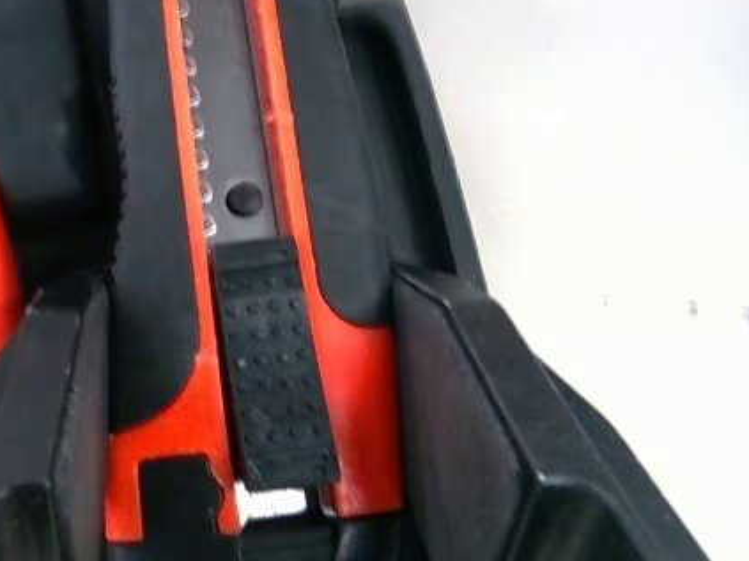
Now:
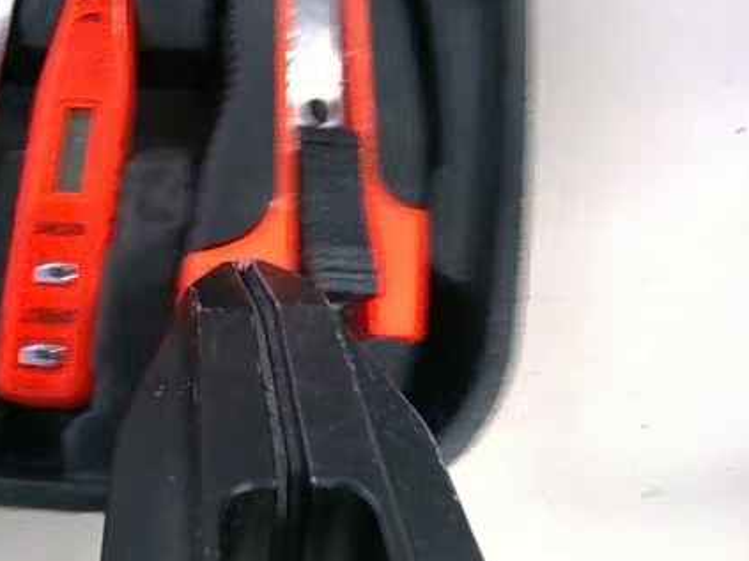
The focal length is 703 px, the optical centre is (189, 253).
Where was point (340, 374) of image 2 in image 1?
on the gripper
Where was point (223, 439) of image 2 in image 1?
on the gripper
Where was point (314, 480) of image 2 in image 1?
on the gripper
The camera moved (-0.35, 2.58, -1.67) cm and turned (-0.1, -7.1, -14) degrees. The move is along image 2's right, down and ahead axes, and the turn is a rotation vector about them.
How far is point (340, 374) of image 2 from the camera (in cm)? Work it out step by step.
Match in image 1: it moves with the camera, so can't triangulate
Estimated depth ≈ 6.8 cm
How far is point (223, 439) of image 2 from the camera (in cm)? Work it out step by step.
Match in image 1: it moves with the camera, so can't triangulate
Estimated depth ≈ 6.2 cm
